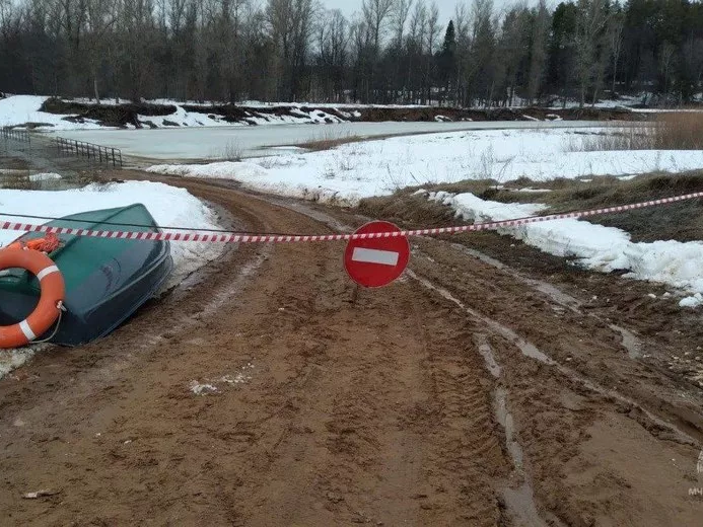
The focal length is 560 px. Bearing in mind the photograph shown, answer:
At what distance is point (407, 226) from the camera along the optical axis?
504 inches

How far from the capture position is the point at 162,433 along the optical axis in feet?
13.0

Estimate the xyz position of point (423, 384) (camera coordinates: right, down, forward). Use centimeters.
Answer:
(62, 104, 485)

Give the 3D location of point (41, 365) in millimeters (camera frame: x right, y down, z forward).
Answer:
(-2894, 950, 5149)

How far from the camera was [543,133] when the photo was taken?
142 ft

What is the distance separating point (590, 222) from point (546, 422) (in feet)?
22.4

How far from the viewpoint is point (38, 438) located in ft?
12.9

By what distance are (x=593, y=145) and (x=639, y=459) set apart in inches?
921

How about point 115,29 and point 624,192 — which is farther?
point 115,29

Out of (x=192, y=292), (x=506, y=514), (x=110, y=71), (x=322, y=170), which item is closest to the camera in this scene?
(x=506, y=514)

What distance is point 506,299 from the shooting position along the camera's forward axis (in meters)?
7.26

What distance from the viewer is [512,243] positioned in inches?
407

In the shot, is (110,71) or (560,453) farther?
(110,71)

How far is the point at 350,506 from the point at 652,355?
3.67m

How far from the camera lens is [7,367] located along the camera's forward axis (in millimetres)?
5039

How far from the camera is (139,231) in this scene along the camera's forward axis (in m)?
7.77

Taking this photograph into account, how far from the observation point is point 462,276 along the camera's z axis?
842 cm

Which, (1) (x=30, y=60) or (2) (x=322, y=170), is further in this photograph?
(1) (x=30, y=60)

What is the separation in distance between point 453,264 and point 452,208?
4.29 meters

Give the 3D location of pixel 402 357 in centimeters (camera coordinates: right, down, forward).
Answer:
(49, 90, 544)

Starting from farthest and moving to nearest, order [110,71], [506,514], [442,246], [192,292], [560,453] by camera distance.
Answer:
[110,71]
[442,246]
[192,292]
[560,453]
[506,514]

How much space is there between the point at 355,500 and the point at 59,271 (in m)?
4.12

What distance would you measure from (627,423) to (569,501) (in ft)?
3.92
